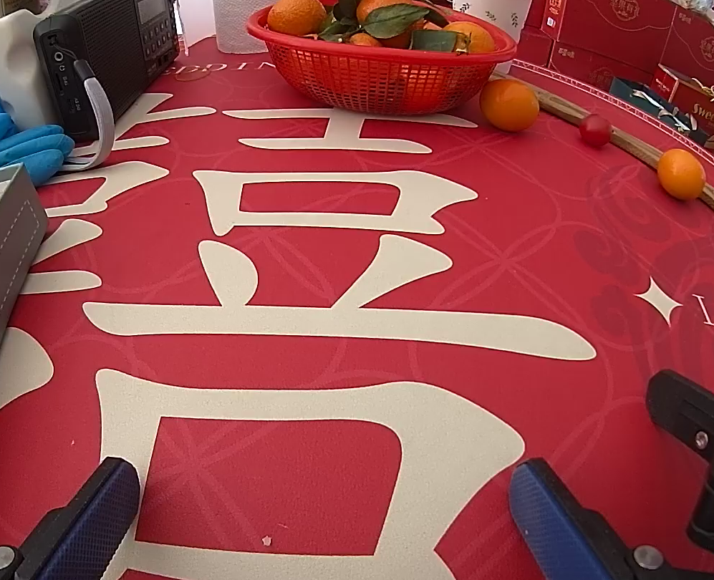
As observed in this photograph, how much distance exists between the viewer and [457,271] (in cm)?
16.2

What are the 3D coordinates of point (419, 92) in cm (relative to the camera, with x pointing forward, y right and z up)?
(22.0, 3.5, 10.8)

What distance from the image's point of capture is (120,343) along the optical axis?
0.430 ft

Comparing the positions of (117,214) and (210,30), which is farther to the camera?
(210,30)

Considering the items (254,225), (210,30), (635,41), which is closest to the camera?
(254,225)

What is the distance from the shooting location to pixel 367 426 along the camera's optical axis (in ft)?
0.389

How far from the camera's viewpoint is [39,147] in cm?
18.4

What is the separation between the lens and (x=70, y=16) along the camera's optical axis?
167 millimetres

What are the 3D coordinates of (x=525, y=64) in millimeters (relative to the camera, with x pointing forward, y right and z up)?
(362, 163, 219)

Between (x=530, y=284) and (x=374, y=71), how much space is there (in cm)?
13.1

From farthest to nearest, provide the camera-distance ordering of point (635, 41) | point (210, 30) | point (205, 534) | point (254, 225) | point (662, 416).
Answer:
point (635, 41)
point (210, 30)
point (254, 225)
point (662, 416)
point (205, 534)

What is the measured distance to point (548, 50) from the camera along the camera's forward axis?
1.106 m

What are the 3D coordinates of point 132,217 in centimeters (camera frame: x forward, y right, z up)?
(17.5, -9.8, 3.4)

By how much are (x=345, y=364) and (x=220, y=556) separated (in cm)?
6.7

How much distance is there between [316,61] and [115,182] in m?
0.120

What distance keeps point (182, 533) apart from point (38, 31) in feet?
0.841

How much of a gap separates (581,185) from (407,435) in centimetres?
17.8

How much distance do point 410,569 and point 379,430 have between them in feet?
0.131

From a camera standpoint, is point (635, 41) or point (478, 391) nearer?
point (478, 391)

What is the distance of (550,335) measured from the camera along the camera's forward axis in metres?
0.145

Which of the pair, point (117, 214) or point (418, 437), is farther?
point (117, 214)

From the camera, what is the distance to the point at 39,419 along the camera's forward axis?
0.109 m

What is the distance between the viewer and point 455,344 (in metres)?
0.140
